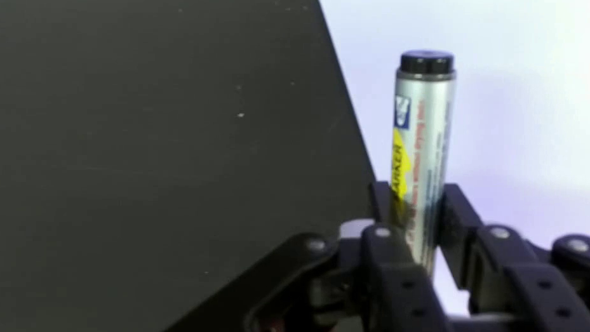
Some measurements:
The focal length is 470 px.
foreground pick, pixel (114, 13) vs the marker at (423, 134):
the marker at (423, 134)
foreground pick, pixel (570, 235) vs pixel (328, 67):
pixel (570, 235)
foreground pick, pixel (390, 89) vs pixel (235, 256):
pixel (390, 89)
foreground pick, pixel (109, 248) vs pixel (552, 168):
pixel (552, 168)
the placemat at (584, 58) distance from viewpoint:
0.196 m
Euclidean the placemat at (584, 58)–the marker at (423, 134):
0.110 m
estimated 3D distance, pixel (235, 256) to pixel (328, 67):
0.117 m
